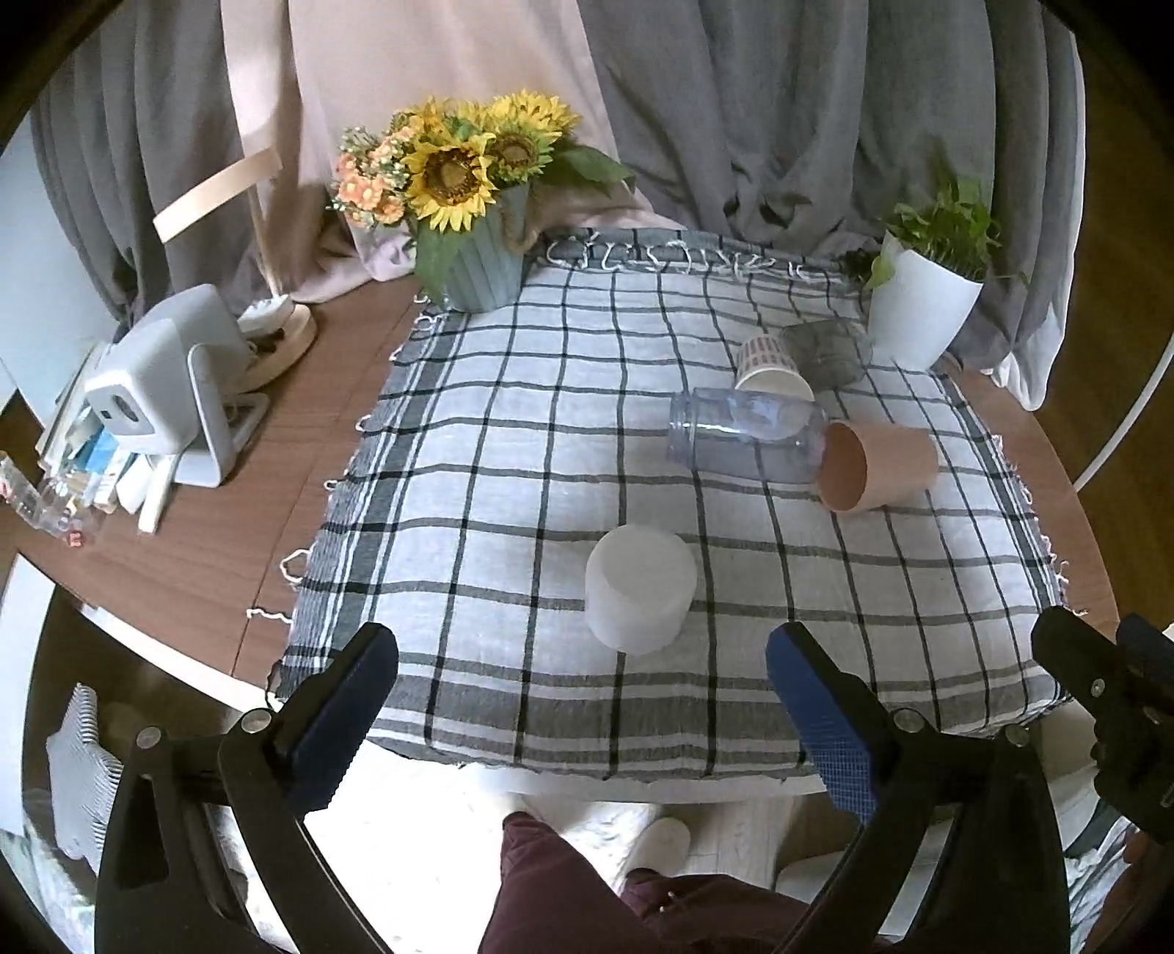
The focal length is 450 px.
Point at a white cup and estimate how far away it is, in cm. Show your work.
Position in the image: (642, 571)
Edges: (586, 573), (689, 607)
Apparent size = √((689 − 586)² + (607 − 573)²) = 108 px
True size ≈ 6.0 cm
Depth = focal length × true size ÷ apparent size = 450 × 6.0 ÷ 108 = 25.0 cm
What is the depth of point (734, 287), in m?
0.54
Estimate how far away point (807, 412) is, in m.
0.31
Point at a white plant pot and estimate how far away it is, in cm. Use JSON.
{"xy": [919, 310], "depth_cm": 38.5}
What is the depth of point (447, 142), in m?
0.29
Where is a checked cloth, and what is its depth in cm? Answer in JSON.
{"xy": [515, 428], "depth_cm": 39.0}
